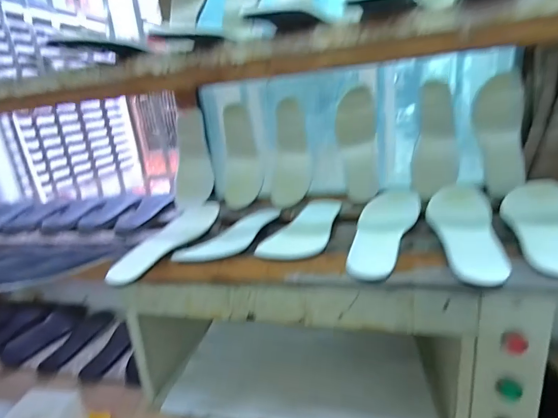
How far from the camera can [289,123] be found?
754 mm

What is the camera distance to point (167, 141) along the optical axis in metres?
1.268

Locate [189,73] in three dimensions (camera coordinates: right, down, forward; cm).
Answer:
(-11.9, -18.0, 46.6)

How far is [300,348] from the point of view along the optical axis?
77.0 cm

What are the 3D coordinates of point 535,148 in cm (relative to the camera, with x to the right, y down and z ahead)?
(46.9, -11.1, 66.4)

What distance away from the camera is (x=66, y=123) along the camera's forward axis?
1.346 metres

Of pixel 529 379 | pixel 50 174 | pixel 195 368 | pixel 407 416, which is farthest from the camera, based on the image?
pixel 50 174

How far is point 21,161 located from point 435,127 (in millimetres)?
1657

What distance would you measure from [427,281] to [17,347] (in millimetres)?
987

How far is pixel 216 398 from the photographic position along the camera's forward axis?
710mm

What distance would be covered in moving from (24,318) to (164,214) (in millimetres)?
574

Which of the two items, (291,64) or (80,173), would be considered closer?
(291,64)

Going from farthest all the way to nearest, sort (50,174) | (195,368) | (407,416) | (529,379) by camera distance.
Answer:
(50,174)
(195,368)
(407,416)
(529,379)

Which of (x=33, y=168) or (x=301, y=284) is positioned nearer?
(x=301, y=284)

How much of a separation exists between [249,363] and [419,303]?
16.23 inches

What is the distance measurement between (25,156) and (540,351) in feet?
5.825

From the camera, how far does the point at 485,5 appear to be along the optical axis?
15.05 inches

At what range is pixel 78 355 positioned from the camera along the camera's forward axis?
2.804 ft

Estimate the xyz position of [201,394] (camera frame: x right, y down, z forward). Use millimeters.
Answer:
(-158, 377, 717)

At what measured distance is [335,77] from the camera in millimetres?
738

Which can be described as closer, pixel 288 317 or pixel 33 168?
pixel 288 317

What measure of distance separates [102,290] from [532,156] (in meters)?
1.166

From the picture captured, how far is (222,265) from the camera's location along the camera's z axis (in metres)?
0.582
